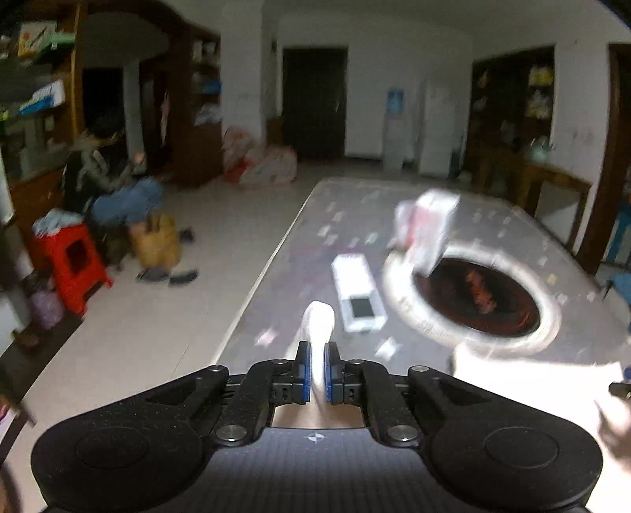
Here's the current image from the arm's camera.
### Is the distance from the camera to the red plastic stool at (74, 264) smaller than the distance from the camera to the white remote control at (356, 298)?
nope

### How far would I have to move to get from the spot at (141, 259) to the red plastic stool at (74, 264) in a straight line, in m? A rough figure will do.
0.46 meters

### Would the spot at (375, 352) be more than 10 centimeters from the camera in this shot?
yep

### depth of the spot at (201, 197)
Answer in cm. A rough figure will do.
301 centimeters

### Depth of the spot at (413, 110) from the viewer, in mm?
3896 millimeters

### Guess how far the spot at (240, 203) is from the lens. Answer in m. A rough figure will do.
2.79 meters

